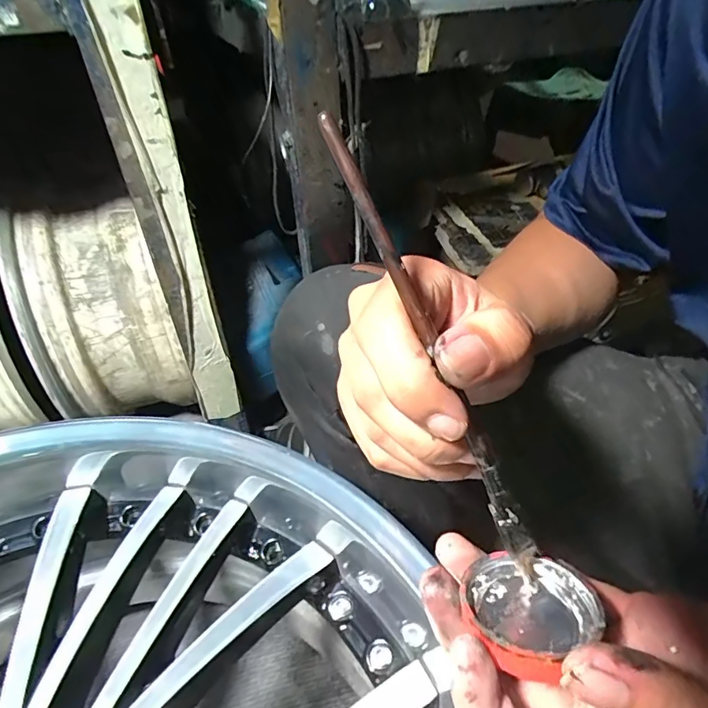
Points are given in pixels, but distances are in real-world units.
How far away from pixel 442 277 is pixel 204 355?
394 mm

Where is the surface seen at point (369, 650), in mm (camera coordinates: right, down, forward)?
(9, 180, 287)

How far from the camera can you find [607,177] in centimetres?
32.2

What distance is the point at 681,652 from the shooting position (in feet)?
0.545

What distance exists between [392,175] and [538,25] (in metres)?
0.687

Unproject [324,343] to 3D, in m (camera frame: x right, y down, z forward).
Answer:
(-0.021, -0.008, 0.335)

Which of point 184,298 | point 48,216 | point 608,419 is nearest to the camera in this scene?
point 608,419

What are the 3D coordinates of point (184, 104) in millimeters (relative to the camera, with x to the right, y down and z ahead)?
(-301, -444, 842)

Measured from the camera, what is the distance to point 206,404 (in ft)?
1.840

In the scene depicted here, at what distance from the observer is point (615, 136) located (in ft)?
1.021

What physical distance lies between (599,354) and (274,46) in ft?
1.281

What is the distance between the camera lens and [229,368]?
21.37 inches

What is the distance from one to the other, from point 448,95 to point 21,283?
3.377ft

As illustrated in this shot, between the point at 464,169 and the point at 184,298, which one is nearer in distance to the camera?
the point at 184,298

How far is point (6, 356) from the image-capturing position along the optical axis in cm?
50.8

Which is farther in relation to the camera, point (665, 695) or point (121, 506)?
point (121, 506)

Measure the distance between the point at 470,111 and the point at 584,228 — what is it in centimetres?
105.0

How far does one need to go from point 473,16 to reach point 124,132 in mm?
334

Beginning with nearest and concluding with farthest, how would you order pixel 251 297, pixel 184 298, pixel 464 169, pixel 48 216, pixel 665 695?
pixel 665 695
pixel 184 298
pixel 48 216
pixel 251 297
pixel 464 169

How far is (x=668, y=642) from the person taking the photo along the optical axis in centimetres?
16.9

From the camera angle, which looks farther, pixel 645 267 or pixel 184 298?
pixel 184 298

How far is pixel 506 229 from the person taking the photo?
0.790 m

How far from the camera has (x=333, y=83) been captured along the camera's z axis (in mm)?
436
